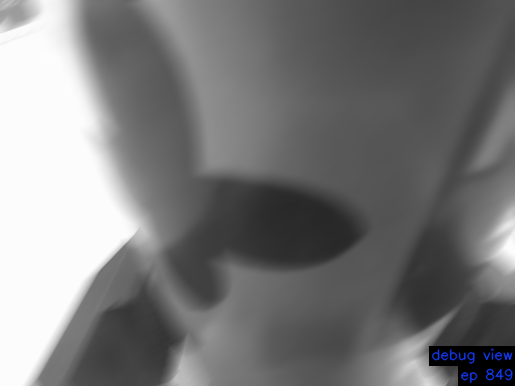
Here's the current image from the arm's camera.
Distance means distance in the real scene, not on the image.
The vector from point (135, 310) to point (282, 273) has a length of 3.0 cm.
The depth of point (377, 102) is 4.8 cm.
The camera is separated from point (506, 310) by 6.2 cm.
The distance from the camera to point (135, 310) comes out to 6.2 cm.
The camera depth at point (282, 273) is 6.8 cm.
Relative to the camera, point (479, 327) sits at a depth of 6.4 cm.
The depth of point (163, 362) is 7.2 cm.
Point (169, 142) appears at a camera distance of 5.9 cm.
